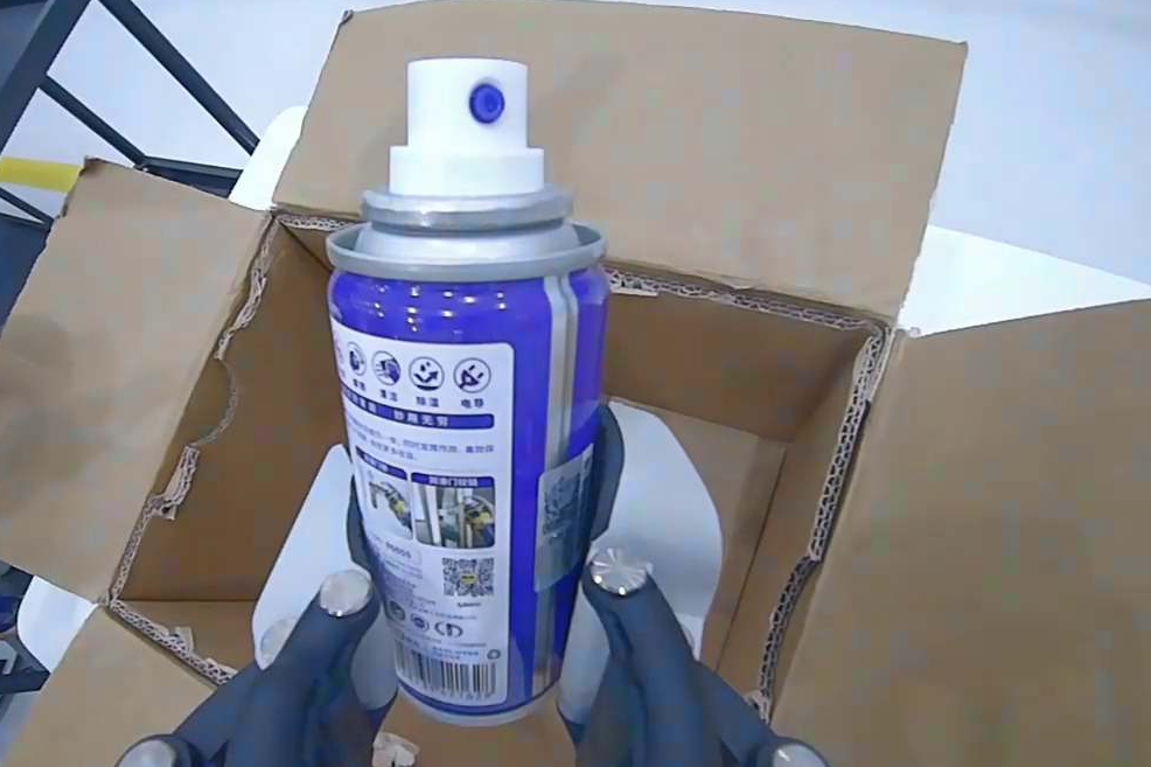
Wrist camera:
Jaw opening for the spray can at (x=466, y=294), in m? 0.041 m
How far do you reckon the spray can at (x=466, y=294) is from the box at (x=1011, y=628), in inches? 6.5 in
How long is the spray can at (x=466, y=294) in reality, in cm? 11.2 cm
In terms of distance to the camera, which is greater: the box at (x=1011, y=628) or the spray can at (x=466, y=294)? the box
